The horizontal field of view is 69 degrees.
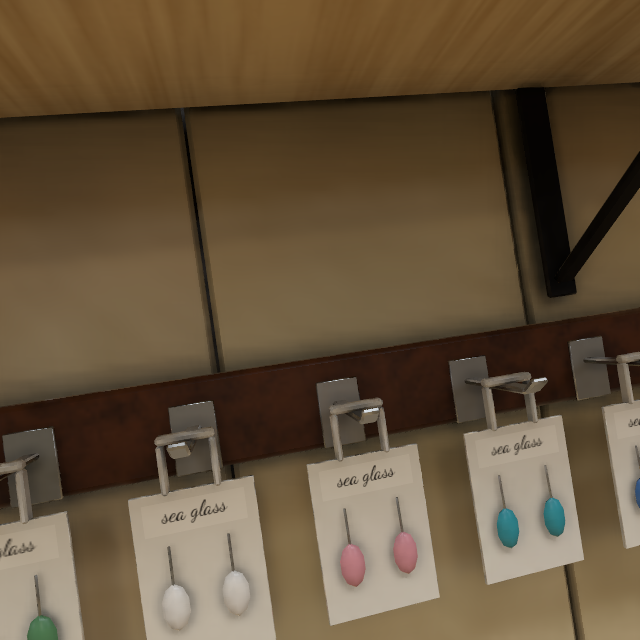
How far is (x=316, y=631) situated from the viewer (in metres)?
0.272

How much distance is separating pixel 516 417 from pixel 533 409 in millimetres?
67

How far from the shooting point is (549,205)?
0.970 feet

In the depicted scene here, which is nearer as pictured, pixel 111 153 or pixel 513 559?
pixel 513 559

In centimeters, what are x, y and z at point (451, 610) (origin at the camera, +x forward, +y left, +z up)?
(28.6, -8.0, -17.8)

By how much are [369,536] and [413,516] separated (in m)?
0.023

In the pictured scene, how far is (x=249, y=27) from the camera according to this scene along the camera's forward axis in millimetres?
203

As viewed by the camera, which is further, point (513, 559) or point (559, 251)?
point (559, 251)

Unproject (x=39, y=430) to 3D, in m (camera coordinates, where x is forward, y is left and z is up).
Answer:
(0.235, 0.141, -0.056)

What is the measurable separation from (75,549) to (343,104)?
0.299 m

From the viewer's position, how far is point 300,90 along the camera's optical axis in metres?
0.262

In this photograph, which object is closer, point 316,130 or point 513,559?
point 513,559

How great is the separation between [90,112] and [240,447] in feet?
0.652

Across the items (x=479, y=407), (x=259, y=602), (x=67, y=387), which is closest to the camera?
(x=259, y=602)

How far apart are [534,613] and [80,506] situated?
0.924ft

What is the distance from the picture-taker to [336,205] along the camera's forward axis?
28.6 cm

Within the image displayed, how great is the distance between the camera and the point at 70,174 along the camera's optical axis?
0.859ft

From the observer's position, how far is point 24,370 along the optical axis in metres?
0.253

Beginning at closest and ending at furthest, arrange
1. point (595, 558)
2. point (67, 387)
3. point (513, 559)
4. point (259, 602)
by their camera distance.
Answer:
point (259, 602)
point (513, 559)
point (67, 387)
point (595, 558)

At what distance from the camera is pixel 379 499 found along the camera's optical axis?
8.81 inches

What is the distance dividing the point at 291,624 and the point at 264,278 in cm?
20.1

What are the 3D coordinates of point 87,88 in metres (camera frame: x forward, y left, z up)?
(0.231, 0.115, 0.114)

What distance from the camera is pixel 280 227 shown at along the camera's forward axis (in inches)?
11.01
